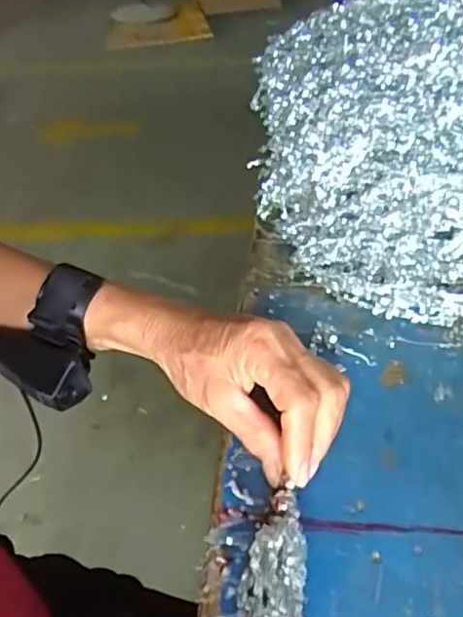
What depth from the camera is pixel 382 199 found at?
1.368 ft

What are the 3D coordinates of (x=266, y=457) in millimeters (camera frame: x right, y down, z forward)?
(19, 82, 320)

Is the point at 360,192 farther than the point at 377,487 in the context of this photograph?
Yes

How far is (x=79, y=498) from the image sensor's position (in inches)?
43.64

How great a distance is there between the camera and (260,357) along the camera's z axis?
31.0 centimetres

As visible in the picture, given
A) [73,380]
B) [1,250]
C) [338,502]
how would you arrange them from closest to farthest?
[338,502], [73,380], [1,250]

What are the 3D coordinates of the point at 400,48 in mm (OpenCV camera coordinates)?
(117, -181, 394)

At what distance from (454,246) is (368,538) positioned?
0.752 feet

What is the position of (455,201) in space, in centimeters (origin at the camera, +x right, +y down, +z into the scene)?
(15.7, -7.5, 39.8)

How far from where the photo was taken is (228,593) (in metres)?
0.279

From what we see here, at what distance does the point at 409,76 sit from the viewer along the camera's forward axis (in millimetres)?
401

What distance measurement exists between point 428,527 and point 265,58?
14.16 inches

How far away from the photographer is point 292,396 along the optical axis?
0.299 m

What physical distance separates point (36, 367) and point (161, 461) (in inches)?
33.89

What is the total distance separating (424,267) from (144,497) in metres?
0.839

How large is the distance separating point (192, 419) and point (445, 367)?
3.063ft

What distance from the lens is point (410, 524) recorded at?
0.978 feet

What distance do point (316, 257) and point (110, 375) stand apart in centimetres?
100.9

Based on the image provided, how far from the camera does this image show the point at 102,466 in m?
1.154

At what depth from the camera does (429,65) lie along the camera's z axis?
39.0cm

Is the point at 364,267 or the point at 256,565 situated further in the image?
the point at 364,267

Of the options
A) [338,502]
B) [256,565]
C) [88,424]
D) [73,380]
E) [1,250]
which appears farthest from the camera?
[88,424]

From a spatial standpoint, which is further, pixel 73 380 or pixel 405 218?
pixel 405 218
